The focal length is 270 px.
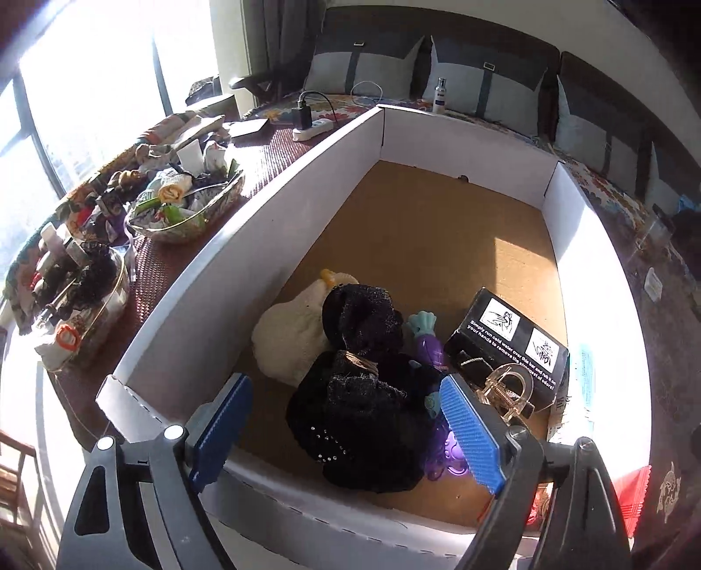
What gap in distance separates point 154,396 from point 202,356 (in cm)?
4.6

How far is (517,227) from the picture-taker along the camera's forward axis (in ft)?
1.014

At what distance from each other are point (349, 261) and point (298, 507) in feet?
0.740

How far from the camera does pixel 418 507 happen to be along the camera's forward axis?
0.464ft

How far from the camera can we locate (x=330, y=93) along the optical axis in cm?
104.4

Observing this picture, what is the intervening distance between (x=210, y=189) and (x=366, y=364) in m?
0.428

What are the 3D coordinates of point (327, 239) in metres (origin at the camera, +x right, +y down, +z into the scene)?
(-0.018, -0.071, 0.288)

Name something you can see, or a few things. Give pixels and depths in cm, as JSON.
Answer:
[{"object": "white box", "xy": [246, 245], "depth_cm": 17.2}]

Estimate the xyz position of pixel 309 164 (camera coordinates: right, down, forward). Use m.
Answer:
(-0.030, -0.120, 0.209)

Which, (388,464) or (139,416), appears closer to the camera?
(139,416)

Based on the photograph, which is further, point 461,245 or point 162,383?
point 461,245

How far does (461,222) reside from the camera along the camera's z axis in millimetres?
310

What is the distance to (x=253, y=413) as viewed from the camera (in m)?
0.183

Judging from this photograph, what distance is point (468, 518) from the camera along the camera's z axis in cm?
13.2

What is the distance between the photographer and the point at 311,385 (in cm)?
14.2

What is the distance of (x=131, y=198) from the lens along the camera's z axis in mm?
521

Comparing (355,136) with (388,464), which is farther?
(355,136)

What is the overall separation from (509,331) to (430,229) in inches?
6.46
